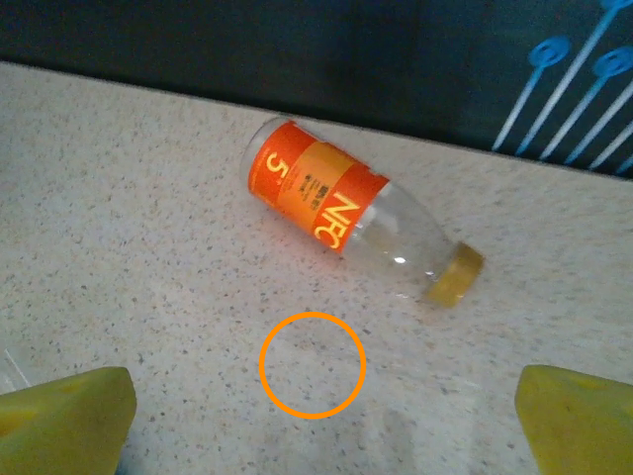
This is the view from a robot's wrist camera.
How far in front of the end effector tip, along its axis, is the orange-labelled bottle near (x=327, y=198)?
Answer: Around 15 cm.
